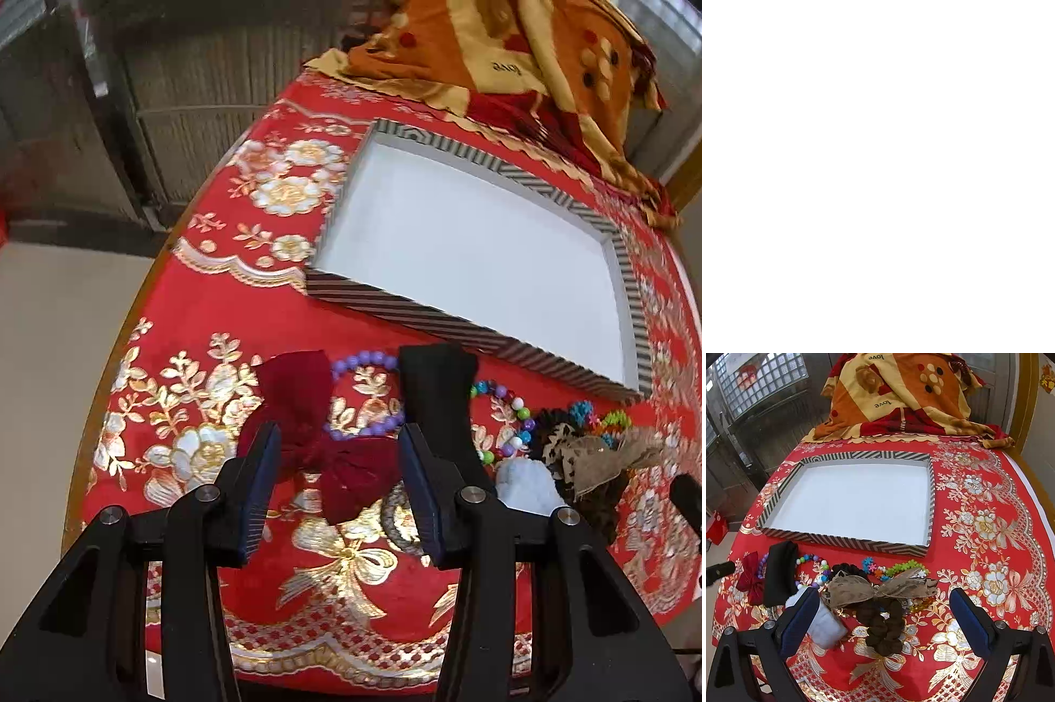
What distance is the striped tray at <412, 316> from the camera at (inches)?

8.7 inches.

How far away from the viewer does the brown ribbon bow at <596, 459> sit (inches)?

7.3 inches.

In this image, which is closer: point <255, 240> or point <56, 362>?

Point <255, 240>.

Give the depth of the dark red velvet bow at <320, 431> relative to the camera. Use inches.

7.4 inches.

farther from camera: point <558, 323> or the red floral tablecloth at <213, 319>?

Point <558, 323>.

